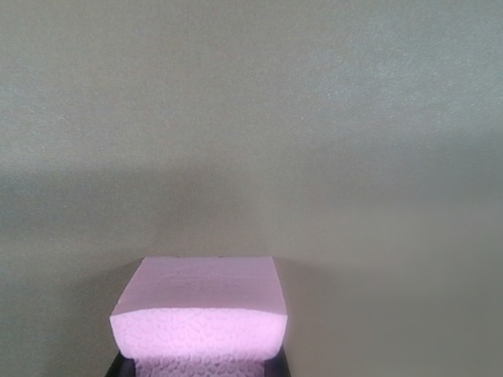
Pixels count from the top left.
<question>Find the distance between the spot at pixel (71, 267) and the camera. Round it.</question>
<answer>About 7 in</answer>
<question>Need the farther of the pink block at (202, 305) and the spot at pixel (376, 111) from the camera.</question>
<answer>The spot at pixel (376, 111)</answer>
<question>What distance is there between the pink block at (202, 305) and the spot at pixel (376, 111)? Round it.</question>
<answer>About 5 in</answer>
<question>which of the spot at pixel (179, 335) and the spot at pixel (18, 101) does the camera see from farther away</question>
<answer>The spot at pixel (18, 101)</answer>
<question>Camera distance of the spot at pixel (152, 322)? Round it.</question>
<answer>About 5 in</answer>
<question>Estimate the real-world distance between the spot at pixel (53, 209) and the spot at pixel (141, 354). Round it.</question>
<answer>About 4 in</answer>
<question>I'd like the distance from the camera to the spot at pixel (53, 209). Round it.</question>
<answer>About 7 in</answer>
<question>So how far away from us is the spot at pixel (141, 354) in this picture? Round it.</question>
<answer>About 5 in</answer>
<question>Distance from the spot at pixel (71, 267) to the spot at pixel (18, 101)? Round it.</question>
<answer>About 3 in</answer>
